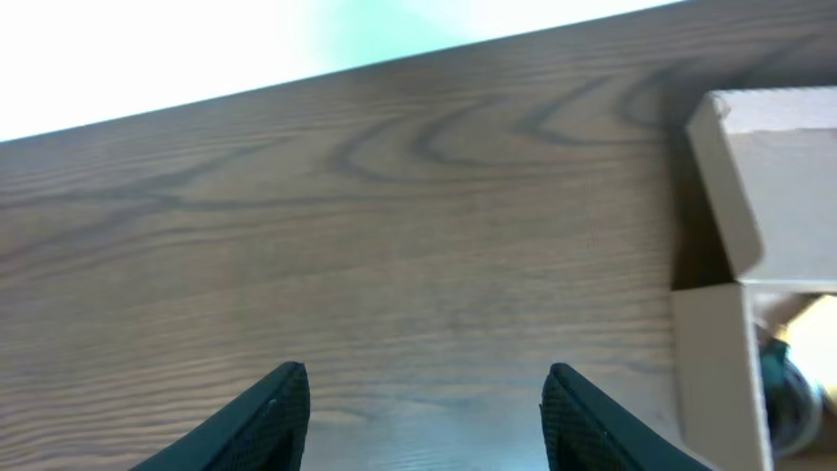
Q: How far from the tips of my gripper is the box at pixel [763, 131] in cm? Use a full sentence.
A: Right now, the box is 38.4 cm from the gripper tips.
